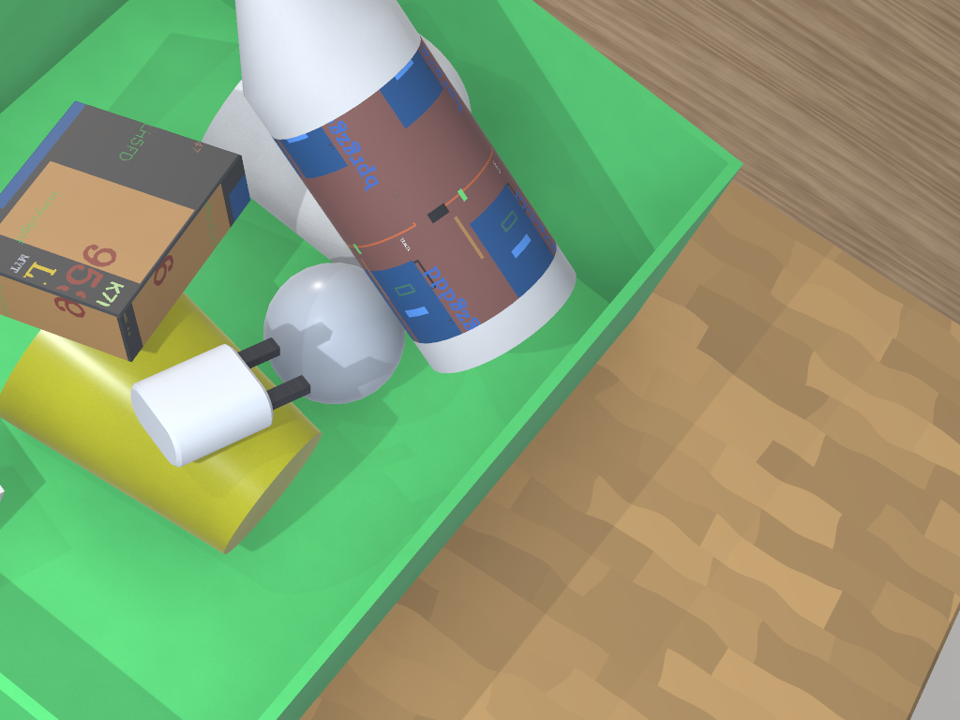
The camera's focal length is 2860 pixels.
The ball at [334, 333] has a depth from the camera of 111.7 cm.
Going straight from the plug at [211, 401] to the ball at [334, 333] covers 10.1 cm.
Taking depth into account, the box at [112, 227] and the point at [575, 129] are 22.9 cm apart.
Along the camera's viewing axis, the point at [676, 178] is 116.3 cm out.
